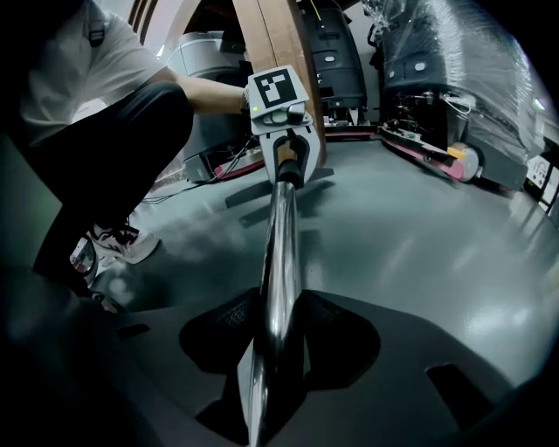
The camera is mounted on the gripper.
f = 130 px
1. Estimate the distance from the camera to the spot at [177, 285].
Estimated at 0.201 metres.
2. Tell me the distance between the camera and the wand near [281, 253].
The wand near [281, 253] sits about 0.109 metres away.
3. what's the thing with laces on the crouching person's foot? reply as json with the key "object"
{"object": "shoe"}
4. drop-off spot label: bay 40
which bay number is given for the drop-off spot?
bay 40
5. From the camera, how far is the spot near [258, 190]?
I'd say 0.239 metres.
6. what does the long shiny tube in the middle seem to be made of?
it looks like it's made of polished metal.
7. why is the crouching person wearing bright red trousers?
they're not red, the trousers are black
